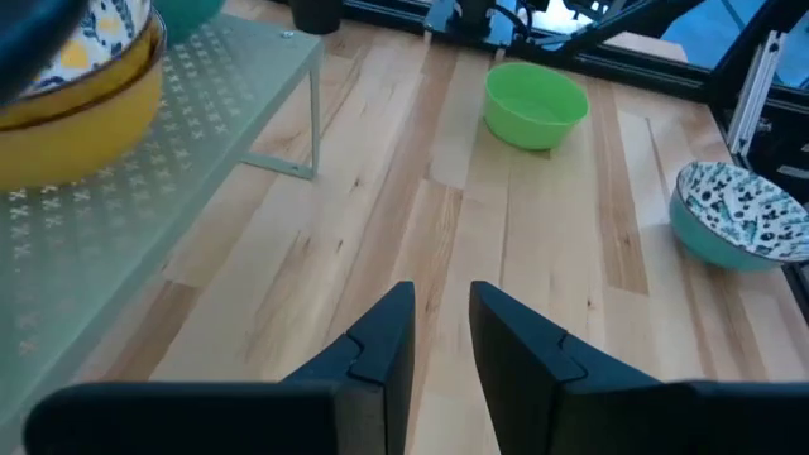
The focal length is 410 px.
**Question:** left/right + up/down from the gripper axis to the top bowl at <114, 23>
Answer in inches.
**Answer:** left by 5.0 in, then up by 3.1 in

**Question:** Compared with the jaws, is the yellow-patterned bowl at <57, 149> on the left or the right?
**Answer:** left

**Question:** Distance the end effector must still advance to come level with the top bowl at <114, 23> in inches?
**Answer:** 3.3 in

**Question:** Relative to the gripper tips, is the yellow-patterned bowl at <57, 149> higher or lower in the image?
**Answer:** higher

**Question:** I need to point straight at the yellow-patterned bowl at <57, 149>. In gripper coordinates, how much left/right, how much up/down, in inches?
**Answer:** left by 5.2 in, then up by 1.3 in

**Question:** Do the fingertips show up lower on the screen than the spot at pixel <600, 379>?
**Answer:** no

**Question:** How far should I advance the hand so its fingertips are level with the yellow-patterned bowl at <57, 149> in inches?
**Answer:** 1.7 in

